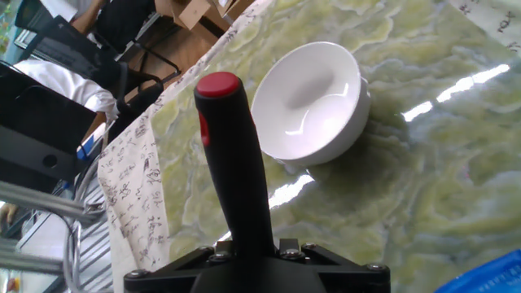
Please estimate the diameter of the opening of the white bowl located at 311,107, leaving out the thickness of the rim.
around 173 mm
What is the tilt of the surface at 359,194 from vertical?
around 90 deg
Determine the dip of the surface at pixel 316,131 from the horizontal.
around 3 deg
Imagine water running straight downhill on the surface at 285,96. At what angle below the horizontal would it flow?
around 63 deg
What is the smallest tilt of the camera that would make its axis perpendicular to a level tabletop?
around 46 deg
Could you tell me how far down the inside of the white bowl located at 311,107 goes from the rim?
around 72 mm
